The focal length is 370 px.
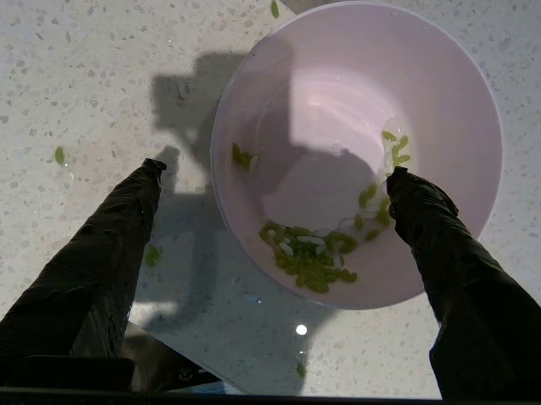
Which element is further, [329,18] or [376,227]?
[376,227]

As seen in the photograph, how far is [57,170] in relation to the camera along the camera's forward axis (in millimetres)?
168

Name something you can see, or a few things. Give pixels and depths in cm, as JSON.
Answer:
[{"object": "pale pink bowl", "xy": [353, 85], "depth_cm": 19.7}]

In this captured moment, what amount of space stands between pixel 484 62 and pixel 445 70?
8.0 centimetres

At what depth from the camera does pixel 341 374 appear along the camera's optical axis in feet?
0.690

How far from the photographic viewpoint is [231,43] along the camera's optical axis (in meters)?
0.189

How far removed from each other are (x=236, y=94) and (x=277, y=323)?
121 mm

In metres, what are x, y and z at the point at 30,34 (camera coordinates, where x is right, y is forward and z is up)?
(-0.113, 0.163, 0.080)

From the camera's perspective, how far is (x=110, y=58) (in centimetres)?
17.3

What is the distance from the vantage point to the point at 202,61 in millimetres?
185

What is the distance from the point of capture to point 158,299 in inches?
7.19

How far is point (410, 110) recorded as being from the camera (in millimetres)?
194

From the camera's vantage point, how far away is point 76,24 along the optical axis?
169mm

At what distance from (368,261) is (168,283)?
0.101 metres

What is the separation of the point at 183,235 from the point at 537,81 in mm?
232

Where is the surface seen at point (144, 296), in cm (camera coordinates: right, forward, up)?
(-6.4, 18.1, -4.8)

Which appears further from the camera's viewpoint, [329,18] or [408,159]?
[408,159]
